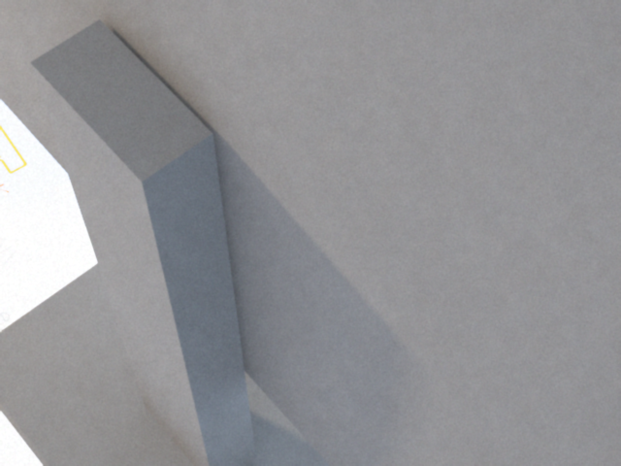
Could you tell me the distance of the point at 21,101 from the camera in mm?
525

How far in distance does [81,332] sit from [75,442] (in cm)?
5.8

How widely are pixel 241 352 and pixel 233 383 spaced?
23 millimetres

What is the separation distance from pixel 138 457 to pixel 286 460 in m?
0.07

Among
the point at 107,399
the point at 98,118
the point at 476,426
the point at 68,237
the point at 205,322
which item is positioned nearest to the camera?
the point at 476,426

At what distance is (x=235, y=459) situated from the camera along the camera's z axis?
553mm

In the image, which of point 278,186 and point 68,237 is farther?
point 68,237

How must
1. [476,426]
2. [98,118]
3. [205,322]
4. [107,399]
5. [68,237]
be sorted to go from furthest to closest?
[68,237]
[107,399]
[205,322]
[98,118]
[476,426]

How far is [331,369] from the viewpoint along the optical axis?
389 mm

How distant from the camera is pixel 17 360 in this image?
598 millimetres

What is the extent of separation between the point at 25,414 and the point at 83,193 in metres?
0.22

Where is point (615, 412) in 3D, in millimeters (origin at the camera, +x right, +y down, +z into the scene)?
(62, 37, 245)

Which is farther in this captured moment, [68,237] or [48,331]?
[68,237]

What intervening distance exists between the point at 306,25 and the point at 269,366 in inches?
8.72

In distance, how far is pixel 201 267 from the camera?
392mm

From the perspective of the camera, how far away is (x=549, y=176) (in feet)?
0.69

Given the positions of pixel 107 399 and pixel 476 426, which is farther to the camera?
pixel 107 399

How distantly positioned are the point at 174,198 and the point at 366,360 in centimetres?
7.4

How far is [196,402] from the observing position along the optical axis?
471mm

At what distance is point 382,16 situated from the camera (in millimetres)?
224

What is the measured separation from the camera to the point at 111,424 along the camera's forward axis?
0.58 m

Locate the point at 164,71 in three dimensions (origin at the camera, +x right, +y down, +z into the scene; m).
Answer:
(-0.042, -0.047, 0.345)

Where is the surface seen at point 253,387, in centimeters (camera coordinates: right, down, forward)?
(-2.8, 7.6, 59.0)
